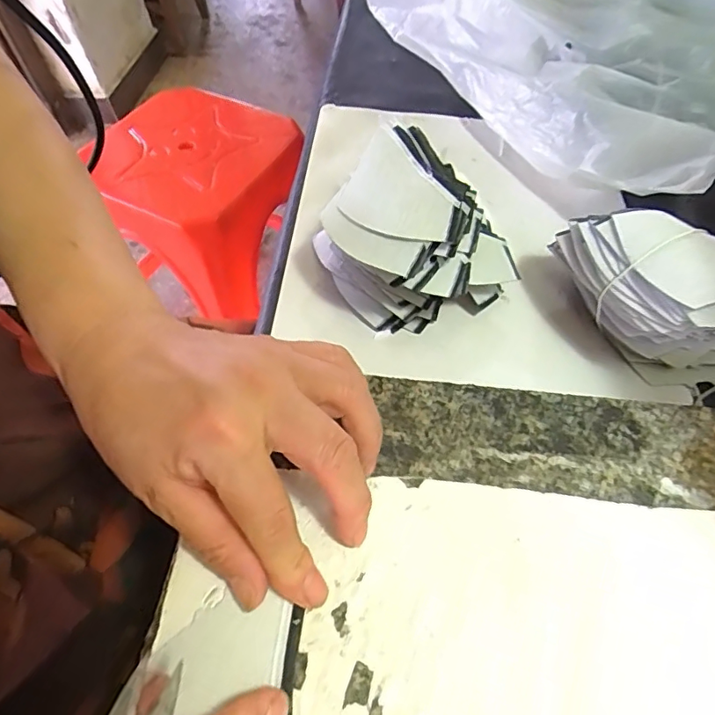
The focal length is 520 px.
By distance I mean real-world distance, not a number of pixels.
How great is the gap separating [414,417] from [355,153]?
0.880ft

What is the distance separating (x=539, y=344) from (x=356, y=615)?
0.199 m

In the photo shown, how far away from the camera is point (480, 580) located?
23.8cm

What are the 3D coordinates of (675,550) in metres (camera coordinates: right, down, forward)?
(0.144, 0.085, 0.240)

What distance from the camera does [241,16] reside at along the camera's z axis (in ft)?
6.809

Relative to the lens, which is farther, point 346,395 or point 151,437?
point 346,395

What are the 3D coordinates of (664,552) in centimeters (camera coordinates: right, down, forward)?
(13.8, 8.6, 24.0)

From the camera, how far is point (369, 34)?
0.548m

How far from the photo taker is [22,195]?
0.266 m

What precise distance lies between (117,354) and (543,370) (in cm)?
24.6

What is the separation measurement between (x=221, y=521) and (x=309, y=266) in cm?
19.6

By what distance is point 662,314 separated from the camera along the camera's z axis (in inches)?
10.47

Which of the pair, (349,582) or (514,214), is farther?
(514,214)

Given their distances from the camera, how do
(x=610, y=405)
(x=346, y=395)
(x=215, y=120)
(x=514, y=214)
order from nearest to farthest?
(x=346, y=395)
(x=610, y=405)
(x=514, y=214)
(x=215, y=120)

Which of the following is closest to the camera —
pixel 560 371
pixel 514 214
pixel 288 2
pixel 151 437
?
pixel 151 437

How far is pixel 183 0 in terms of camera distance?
2.022 meters

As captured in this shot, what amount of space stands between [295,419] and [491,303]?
184 mm

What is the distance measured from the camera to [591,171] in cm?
34.9

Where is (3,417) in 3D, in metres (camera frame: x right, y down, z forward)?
(-0.204, 0.033, 0.317)

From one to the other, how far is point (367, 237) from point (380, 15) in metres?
0.395

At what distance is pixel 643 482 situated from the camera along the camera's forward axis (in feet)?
0.841

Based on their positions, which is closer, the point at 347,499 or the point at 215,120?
the point at 347,499

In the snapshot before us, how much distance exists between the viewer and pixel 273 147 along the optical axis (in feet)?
2.698
